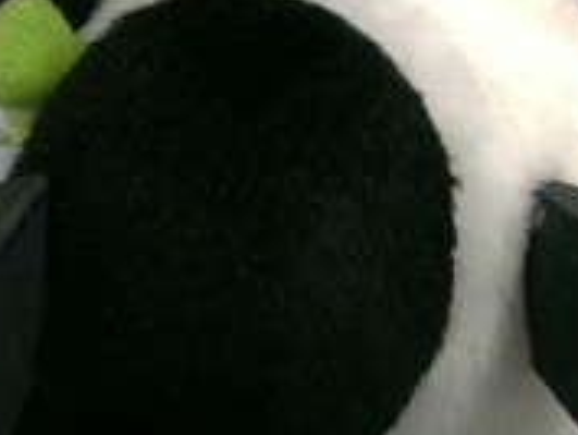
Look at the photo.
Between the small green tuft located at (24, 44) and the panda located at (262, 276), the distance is 4.2 cm.
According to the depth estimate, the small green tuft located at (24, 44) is 8.6 cm from the camera.
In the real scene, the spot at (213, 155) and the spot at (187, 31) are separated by 1.8 cm, point to point.
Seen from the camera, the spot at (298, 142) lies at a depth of 9.0 cm.
